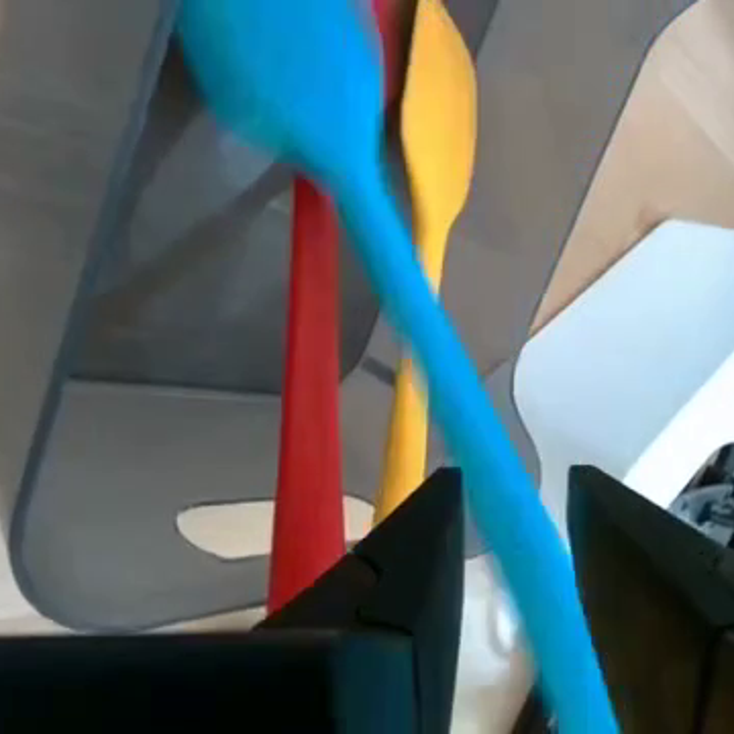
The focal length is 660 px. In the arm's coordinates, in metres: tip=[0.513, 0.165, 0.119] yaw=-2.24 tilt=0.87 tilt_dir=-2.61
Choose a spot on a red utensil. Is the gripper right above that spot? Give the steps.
Red utensil: pixel (310, 408)
Spot straight below the gripper: (340, 382)
Gap right in the image ≈ -0.009 m
Gap up in the image ≈ -0.001 m
Image right, in the arm's axes = (cos(yaw), sin(yaw)) = (cos(-2.24), sin(-2.24)) = (-0.620, -0.784)
Image up, in the arm's axes = (-sin(yaw), cos(yaw)) = (0.784, -0.620)
Move = gap right · image right + gap up · image up = -0.009 · (-0.620, -0.784) + (-0.001) · (0.784, -0.620) = (0.005, 0.008) m
Target = tip + move = (0.513, 0.165) + (0.005, 0.008) = (0.518, 0.173) m
Distance to move = √(0.005² + 0.008²) = 0.009 m
Lined up (within 0.02 m)? 0.009 < 0.02, so yes
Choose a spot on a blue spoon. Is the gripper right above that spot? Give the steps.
Blue spoon: pixel (282, 82)
Spot straight below the gripper: (340, 382)
Gap right in the image ≈ 0.015 m (as if seen from straight overhead; perspective puts the point's pixel left of the landing spot)
Gap up in the image ≈ 0.050 m
Image right, in the arm's axes = (cos(yaw), sin(yaw)) = (cos(-2.24), sin(-2.24)) = (-0.620, -0.784)
Image up, in the arm's axes = (-sin(yaw), cos(yaw)) = (0.784, -0.620)
Move = gap right · image right + gap up · image up = 0.015 · (-0.620, -0.784) + 0.050 · (0.784, -0.620) = (0.030, -0.043) m
Target = tip + move = (0.513, 0.165) + (0.030, -0.043) = (0.543, 0.122) m
Distance to move = √(0.030² + (-0.043)²) = 0.052 m
Lined up (within 0.02 m)? 0.052 ≥ 0.02, so no
